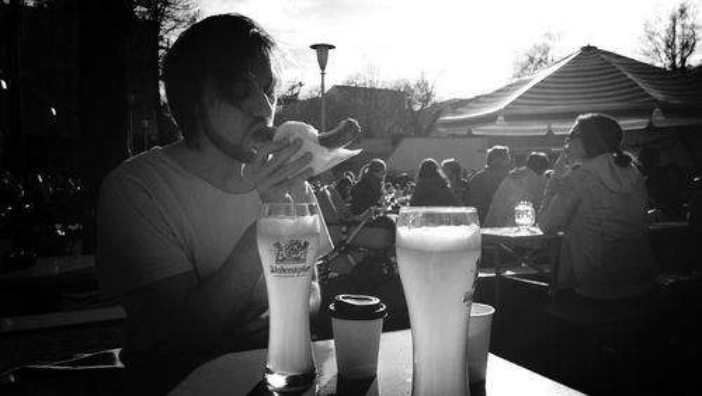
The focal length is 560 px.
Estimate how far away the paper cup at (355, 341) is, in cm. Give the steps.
Endpoints: (358, 294), (358, 379)
Actual size: about 16.0 cm
Apparent size = 379 - 294 = 85 px
Distance = focal length * actual size / apparent size = 560 * 16.0 / 85 = 105.4 cm
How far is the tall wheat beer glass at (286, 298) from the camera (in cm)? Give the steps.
Endpoints: (287, 203), (287, 391)
Actual size: about 33.4 cm
Apparent size = 391 - 203 = 188 px
Distance = focal length * actual size / apparent size = 560 * 33.4 / 188 = 99.5 cm
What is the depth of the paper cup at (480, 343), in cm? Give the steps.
Endpoints: (483, 303), (473, 383)
Actual size: about 15.2 cm
Apparent size = sqrt((483 - 473)^2 + (383 - 303)^2) = 81 px
Distance = focal length * actual size / apparent size = 560 * 15.2 / 81 = 105.1 cm
